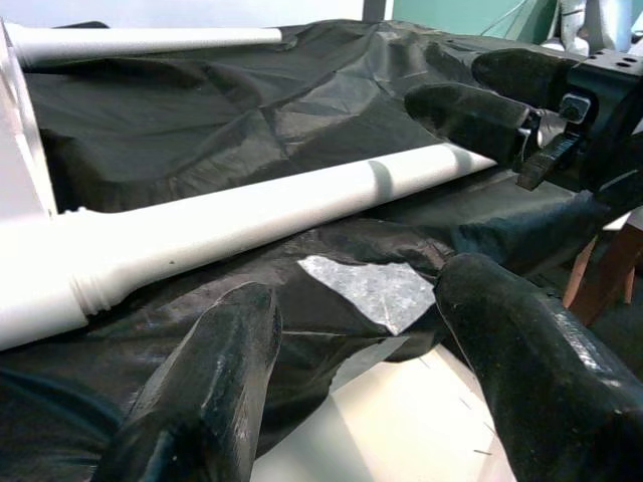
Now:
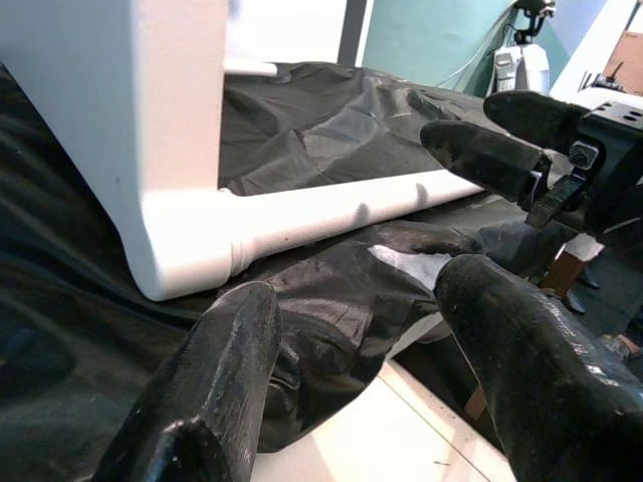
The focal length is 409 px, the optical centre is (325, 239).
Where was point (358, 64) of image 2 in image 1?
[387, 15]
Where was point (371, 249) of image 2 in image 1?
[303, 262]
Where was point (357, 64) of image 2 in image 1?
[385, 15]
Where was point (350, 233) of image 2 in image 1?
[281, 240]
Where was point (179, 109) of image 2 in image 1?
out of view
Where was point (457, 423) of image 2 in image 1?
hidden
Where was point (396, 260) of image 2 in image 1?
[333, 276]
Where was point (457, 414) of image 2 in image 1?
hidden
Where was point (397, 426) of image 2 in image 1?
[436, 405]
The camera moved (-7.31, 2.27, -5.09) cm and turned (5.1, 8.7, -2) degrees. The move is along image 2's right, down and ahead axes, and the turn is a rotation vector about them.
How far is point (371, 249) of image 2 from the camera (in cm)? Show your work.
Match in image 1: (303, 262)
Lens distortion: small
With the camera's turn undone = (303, 262) rotated by (-5.1, -8.7, 2) degrees = (238, 298)
Parallax in x = 238 - 371 = -133 px
Pixels from centre = 238 - 325 = -87 px
Depth = (focal length · move right - pixels from centre · move ahead) / parallax = (409 · (-7.31) - (-87) · (-5.09)) / (-133) = (-2989.79 - 442.83) / (-133) = -3432.62 / (-133) = 25.8 cm
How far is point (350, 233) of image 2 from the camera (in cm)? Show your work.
Match in image 1: (281, 240)
Lens distortion: small
With the camera's turn undone = (281, 240) rotated by (-5.1, -8.7, 2) degrees = (216, 274)
Parallax in x = 216 - 350 = -134 px
Pixels from centre = 216 - 325 = -109 px
Depth = (focal length · move right - pixels from centre · move ahead) / parallax = (409 · (-7.31) - (-109) · (-5.09)) / (-134) = (-2989.79 - 554.81) / (-134) = -3544.6 / (-134) = 26.5 cm
